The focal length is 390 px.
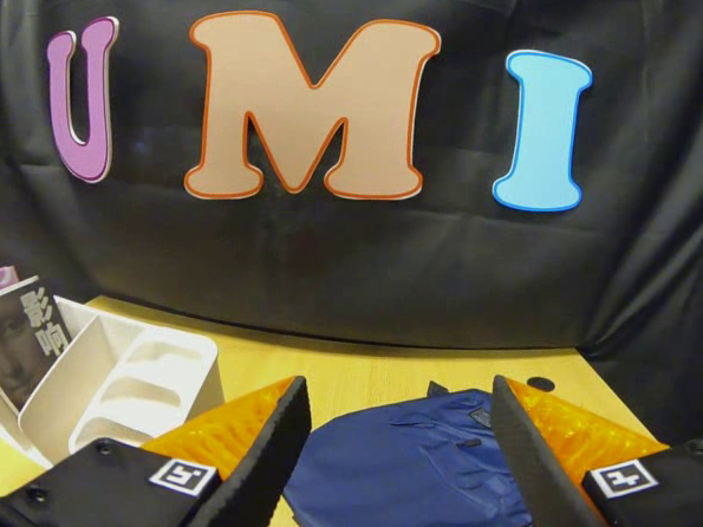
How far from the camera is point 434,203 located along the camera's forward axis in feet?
1.894

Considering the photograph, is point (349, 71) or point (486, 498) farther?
point (349, 71)

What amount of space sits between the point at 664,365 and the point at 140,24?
1.347 metres

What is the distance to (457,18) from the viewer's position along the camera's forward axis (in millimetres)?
442

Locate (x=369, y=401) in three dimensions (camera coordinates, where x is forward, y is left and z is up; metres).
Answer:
(0.571, -0.021, -0.251)

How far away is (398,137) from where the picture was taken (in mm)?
530

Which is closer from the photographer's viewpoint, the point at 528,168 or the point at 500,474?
the point at 500,474

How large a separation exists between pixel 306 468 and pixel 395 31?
26.39 inches

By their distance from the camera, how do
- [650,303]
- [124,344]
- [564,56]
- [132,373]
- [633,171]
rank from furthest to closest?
[650,303] > [633,171] > [564,56] > [124,344] > [132,373]

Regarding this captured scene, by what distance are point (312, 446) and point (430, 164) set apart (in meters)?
0.481

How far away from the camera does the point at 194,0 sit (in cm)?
41.1

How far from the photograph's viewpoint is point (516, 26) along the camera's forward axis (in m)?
0.442

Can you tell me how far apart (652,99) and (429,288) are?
58.9 centimetres

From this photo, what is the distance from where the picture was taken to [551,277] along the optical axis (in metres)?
0.619

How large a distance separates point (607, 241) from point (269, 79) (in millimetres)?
660

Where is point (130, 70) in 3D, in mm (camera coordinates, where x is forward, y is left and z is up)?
(451, 372, 325)

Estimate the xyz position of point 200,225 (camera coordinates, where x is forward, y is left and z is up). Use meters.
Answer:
(0.594, 0.255, 0.066)

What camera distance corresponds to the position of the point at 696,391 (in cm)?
57.3

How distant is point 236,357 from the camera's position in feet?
2.107

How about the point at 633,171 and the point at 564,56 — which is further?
the point at 633,171

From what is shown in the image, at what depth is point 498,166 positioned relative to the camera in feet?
1.786

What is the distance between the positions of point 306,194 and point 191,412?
39.6 cm

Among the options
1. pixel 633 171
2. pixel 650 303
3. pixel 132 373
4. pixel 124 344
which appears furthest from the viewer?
pixel 650 303
